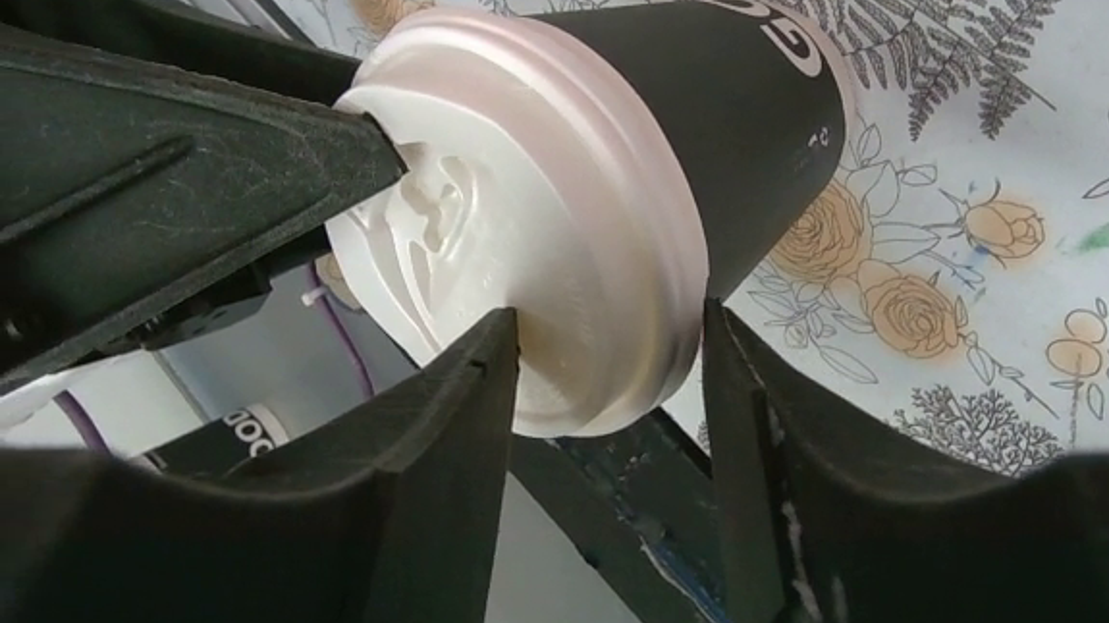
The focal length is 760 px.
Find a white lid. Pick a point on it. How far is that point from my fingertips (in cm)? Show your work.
Where the fingertips would meet: at (610, 324), depth ≈ 14.9 cm
White lid: at (542, 199), depth ≈ 13.0 cm
Forward = object depth − fingertip depth = 13.0 − 14.9 = -1.9 cm
Right of the fingertips ≈ -1.1 cm
Down from the fingertips ≈ -2.4 cm
Straight-line distance = √(forward² + right² + down²) = √((-1.9)² + (-1.1)² + (-2.4)²) = 3.3 cm
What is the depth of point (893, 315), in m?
0.227
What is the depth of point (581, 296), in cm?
13.5
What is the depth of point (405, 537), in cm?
6.8
